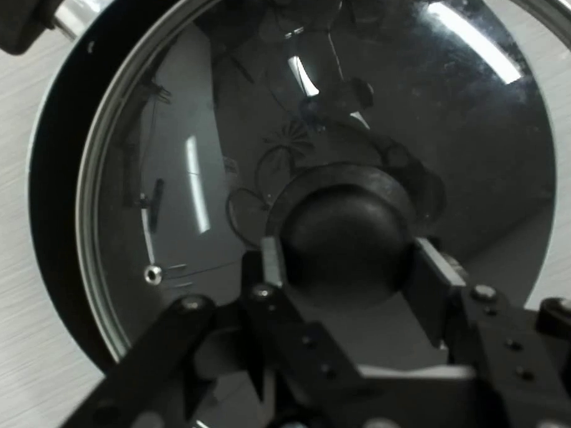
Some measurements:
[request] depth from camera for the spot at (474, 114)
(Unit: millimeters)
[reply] 204
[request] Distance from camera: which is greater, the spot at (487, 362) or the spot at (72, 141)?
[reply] spot at (72, 141)
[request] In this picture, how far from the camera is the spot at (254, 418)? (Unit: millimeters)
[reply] 221
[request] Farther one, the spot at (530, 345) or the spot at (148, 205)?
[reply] spot at (148, 205)
